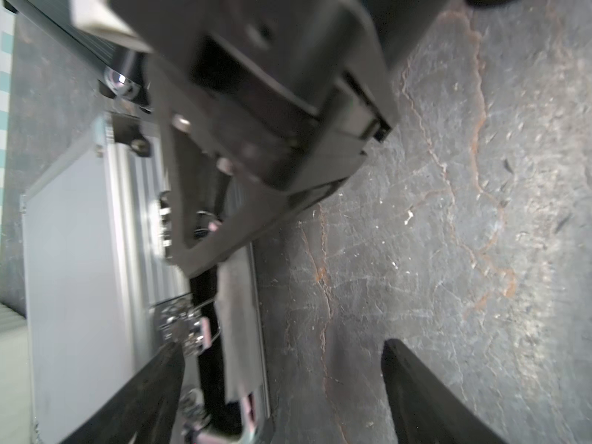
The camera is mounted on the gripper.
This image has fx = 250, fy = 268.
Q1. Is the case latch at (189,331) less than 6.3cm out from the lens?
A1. no

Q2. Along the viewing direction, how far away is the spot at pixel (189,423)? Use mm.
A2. 125mm

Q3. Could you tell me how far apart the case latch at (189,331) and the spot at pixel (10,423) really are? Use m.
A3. 0.379m

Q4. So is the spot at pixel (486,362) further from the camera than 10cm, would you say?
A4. yes

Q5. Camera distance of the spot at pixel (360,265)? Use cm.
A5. 16.2cm

